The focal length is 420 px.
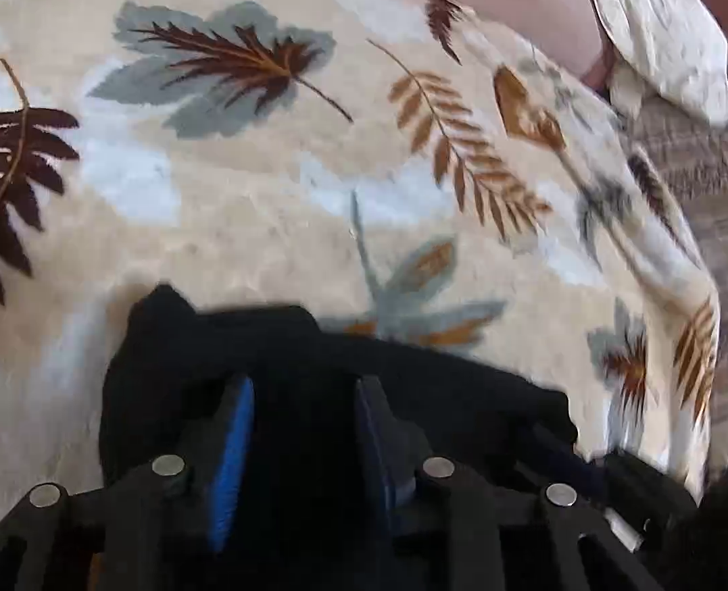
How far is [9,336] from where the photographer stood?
4.04 inches

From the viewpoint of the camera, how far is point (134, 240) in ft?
0.461

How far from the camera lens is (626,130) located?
585 mm

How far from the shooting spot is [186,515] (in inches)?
2.50

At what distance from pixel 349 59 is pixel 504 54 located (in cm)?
28.2

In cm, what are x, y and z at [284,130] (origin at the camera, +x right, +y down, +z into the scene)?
(-3.9, -8.6, 20.1)

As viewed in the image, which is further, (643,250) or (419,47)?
(643,250)

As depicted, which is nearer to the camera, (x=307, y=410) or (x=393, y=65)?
(x=307, y=410)

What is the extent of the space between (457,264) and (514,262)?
0.057 m

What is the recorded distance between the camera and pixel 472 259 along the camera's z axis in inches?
9.56

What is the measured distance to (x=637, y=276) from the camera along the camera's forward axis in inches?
15.15

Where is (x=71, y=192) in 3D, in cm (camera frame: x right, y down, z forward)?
(-11.4, -4.1, 13.0)

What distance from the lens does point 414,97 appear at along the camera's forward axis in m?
0.281

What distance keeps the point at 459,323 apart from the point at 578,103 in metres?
0.511

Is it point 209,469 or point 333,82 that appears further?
point 333,82

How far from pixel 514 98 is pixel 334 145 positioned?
26.7cm

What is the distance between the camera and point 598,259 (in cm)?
35.1

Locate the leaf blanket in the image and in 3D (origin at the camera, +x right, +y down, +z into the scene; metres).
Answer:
[186, 175], at (-0.075, -0.052, 0.162)
